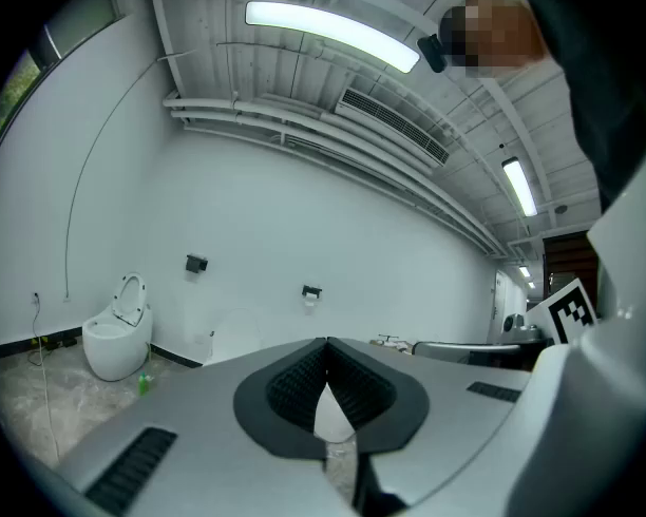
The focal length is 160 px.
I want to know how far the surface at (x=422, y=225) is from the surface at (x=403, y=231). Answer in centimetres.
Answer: 41.8 cm
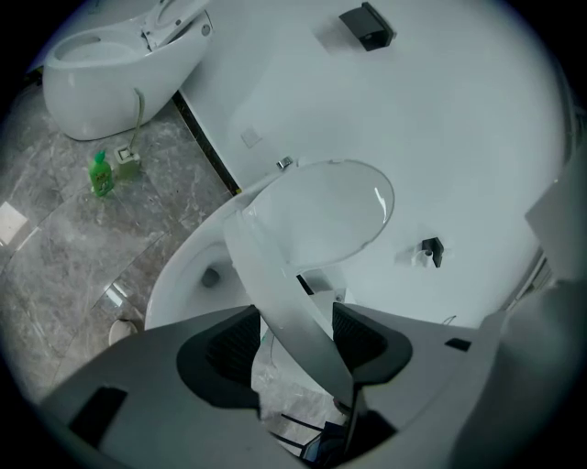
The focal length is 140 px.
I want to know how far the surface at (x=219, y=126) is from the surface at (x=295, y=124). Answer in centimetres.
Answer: 45.5 cm
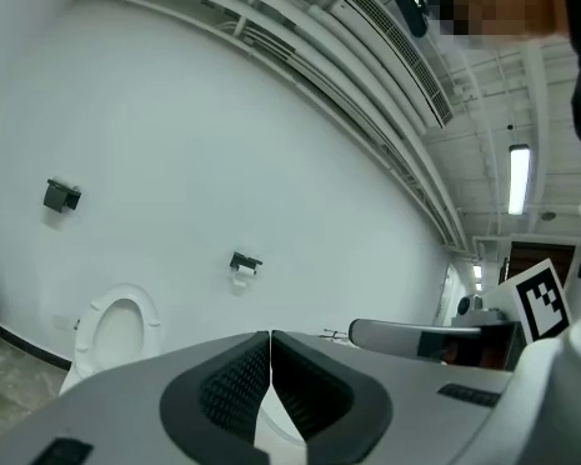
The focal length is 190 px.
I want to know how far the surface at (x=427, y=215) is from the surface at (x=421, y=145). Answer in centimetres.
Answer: 156.1 cm
